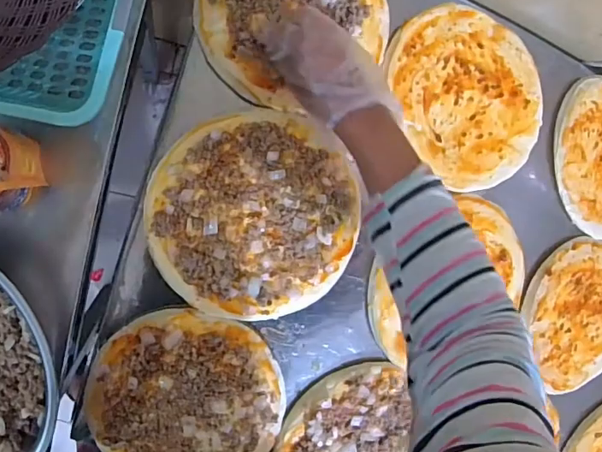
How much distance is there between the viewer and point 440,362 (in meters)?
0.361

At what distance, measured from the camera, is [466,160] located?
21.72 inches

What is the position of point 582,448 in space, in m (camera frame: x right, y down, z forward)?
(0.423, 0.310, 0.629)

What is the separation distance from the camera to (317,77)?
418 millimetres

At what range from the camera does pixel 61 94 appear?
426 millimetres

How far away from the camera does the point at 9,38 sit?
30.0cm

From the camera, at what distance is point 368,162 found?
42.3 centimetres

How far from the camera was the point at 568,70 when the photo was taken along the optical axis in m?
0.597

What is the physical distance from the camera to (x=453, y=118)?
21.36 inches

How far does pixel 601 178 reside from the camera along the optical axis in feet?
1.960

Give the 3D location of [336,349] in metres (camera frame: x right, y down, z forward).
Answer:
(0.041, 0.131, 0.556)
